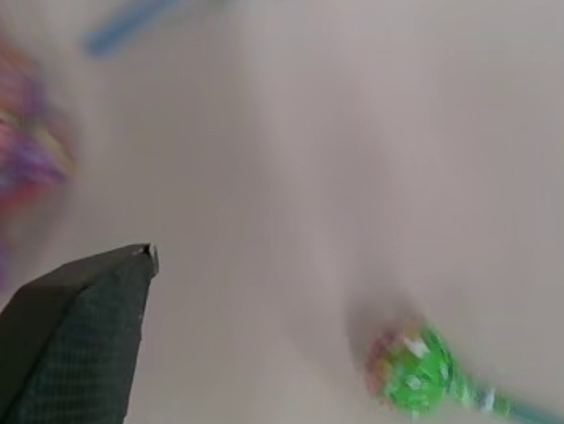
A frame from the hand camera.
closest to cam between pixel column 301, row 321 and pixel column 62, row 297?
Pixel column 62, row 297
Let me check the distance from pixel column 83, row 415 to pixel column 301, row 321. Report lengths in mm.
126 millimetres
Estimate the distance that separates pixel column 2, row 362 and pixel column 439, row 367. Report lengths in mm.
139 millimetres
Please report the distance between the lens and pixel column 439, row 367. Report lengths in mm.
181 millimetres
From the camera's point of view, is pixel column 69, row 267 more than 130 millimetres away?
No
